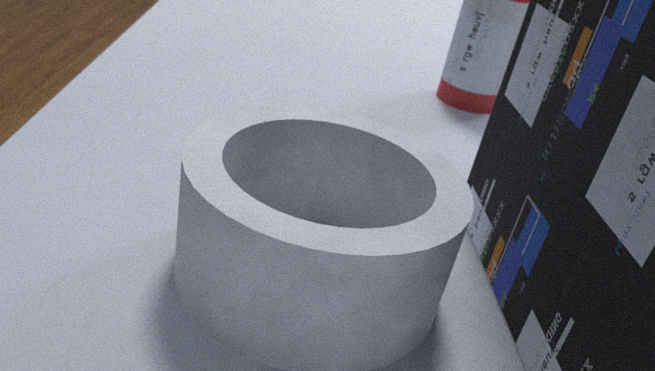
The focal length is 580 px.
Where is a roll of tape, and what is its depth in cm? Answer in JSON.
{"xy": [307, 268], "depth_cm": 16.3}
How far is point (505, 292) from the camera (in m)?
0.23
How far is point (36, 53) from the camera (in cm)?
250.9
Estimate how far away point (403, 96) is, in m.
0.42
